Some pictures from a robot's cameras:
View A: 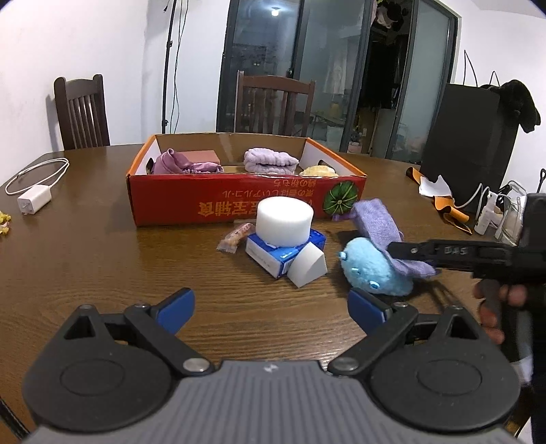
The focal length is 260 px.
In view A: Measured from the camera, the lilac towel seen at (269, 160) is 18 in away.
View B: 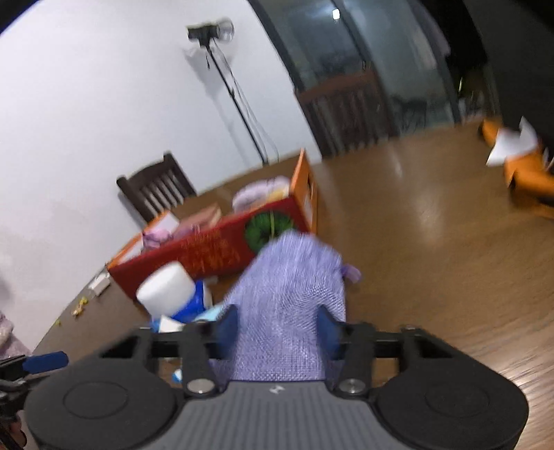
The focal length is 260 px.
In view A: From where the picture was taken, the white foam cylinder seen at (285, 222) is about 10 in away.
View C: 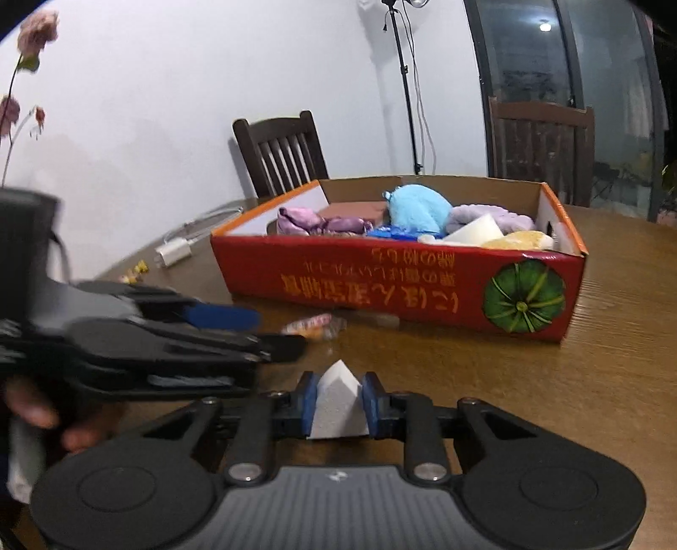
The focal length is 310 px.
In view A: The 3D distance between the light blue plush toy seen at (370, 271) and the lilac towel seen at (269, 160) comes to 12 in.
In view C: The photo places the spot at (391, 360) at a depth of 8 in.
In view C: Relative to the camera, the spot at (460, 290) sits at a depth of 8 in.
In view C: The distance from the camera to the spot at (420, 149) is 64 in.
